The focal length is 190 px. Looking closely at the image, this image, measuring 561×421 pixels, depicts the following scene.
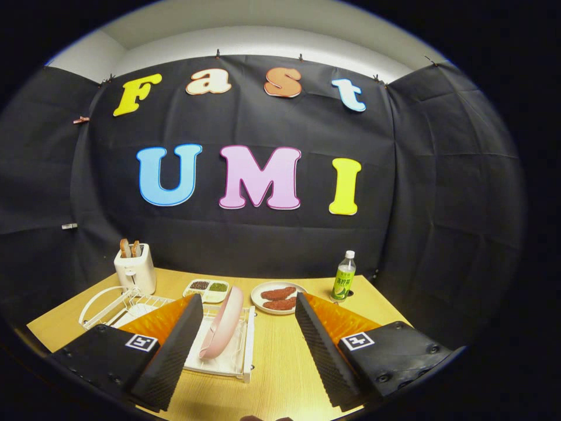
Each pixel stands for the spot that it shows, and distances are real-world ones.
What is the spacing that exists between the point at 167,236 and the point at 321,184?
0.739 m

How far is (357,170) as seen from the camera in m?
0.879

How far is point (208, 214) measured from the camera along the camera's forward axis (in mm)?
756

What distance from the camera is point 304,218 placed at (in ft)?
2.753

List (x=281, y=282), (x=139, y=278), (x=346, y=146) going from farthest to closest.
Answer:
1. (x=346, y=146)
2. (x=281, y=282)
3. (x=139, y=278)

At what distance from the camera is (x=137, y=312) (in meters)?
0.375

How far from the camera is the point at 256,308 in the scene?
531 millimetres

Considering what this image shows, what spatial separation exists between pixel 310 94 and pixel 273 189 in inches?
23.77

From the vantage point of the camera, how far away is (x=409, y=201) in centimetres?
85.7

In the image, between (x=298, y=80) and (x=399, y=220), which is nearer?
(x=298, y=80)

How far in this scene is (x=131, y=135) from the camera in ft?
2.097

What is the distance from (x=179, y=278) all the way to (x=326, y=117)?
1073mm

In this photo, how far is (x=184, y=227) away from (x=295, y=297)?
0.553m

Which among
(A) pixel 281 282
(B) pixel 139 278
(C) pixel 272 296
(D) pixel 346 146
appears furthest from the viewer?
(D) pixel 346 146

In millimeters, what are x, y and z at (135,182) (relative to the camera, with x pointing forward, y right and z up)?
(672, -645, 155)

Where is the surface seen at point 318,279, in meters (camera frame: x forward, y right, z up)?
(0.755, 0.169, -0.330)

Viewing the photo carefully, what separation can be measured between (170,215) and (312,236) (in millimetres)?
644

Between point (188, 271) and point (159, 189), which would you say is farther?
point (188, 271)

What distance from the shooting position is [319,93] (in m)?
0.795

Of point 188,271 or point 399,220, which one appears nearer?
point 188,271

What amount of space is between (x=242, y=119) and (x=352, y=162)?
0.559m

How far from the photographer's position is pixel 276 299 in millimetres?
575

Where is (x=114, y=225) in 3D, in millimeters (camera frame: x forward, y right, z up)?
(676, -806, -75)
